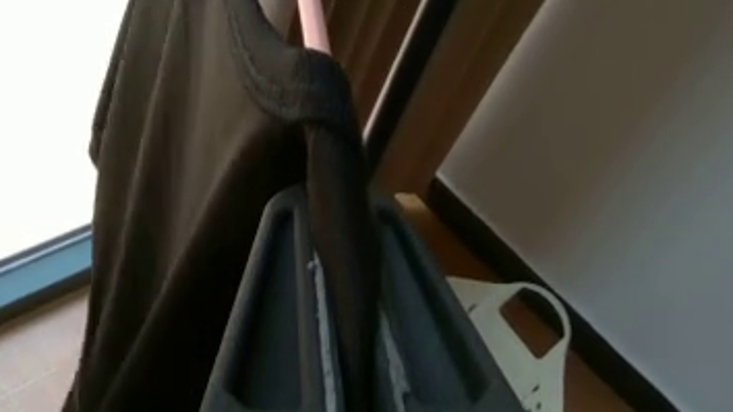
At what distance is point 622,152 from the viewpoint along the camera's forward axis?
1.424m

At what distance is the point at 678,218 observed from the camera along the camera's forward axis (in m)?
1.390

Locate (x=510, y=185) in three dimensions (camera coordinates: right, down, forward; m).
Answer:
(0.335, -0.048, 1.653)

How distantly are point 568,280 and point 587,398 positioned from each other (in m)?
0.271

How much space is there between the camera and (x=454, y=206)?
70.57 inches

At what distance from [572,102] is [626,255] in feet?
1.136

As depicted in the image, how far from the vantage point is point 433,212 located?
6.060 ft

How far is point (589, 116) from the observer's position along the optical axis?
1.447 meters

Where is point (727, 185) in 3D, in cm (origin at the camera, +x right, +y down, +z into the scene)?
(65.0, -3.6, 130.4)

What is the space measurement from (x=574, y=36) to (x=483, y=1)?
0.293m

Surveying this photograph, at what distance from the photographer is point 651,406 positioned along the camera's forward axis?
1.565 meters

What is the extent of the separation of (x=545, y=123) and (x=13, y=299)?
3.837ft

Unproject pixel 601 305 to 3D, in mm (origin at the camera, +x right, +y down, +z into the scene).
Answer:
(528, 228, 1591)

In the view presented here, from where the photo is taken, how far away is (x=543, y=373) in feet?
3.905

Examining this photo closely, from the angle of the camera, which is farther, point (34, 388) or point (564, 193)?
point (564, 193)

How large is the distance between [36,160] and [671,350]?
4.393 ft

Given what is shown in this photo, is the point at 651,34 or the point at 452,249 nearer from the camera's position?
the point at 651,34

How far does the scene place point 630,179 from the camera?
56.46 inches

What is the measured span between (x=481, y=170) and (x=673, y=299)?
1.679ft

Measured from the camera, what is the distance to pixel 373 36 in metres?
0.902
